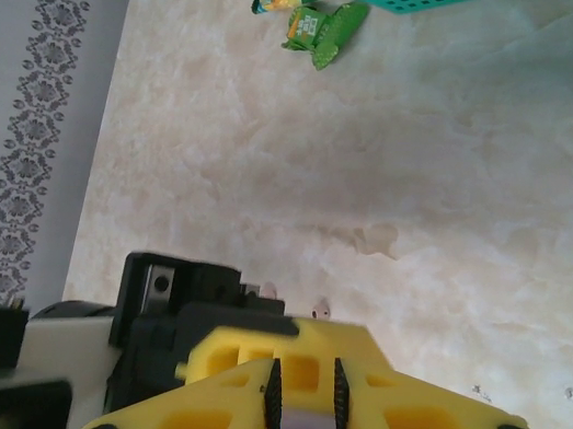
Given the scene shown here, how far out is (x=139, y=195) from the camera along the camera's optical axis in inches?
22.60

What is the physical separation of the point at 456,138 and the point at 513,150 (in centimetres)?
4.1

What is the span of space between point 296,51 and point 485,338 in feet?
1.014

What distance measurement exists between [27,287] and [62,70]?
345 millimetres

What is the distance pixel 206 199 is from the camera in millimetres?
482

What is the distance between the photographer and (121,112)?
642 mm

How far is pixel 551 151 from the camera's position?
0.866ft

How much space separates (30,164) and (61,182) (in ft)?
0.172

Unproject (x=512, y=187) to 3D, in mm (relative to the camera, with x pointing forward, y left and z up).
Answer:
(276, -149, 18)

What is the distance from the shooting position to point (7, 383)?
0.105 meters

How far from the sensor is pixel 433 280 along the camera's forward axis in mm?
302

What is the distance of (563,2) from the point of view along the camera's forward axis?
27.1cm

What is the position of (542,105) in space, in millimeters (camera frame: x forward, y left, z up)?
(271, -167, 71)

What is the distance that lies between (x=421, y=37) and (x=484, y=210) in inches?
5.88

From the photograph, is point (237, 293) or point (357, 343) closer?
point (357, 343)

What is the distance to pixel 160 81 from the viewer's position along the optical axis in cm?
58.3

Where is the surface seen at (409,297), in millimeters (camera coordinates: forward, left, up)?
(312, -90, -61)

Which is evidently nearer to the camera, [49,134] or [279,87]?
[279,87]

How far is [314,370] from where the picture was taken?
114 millimetres

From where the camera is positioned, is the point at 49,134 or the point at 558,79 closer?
the point at 558,79

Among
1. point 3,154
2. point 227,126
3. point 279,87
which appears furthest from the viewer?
point 3,154

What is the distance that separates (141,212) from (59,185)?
22.9 centimetres

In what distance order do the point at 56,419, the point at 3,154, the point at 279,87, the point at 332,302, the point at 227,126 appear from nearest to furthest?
the point at 56,419 < the point at 332,302 < the point at 279,87 < the point at 227,126 < the point at 3,154
